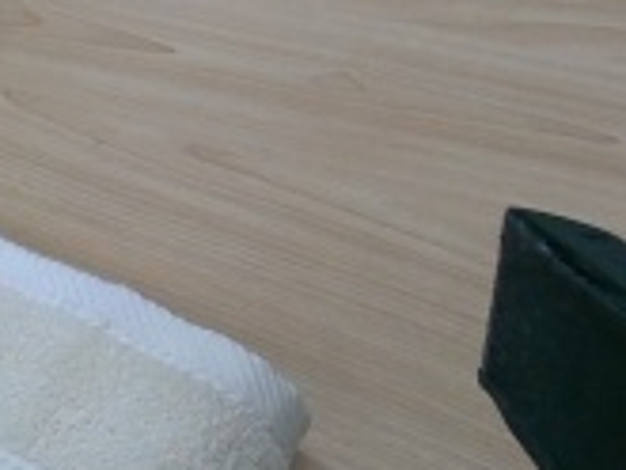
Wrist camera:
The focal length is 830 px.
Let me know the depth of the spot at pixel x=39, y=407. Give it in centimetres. 19.1cm.
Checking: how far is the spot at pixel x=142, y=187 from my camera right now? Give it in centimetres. 29.6cm.
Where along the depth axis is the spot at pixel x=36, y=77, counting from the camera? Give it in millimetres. 339mm.
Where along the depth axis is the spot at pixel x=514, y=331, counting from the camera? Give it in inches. 3.8in.
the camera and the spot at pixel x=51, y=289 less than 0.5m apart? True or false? True.
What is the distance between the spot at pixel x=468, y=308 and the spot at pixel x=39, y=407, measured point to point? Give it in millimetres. 133mm.
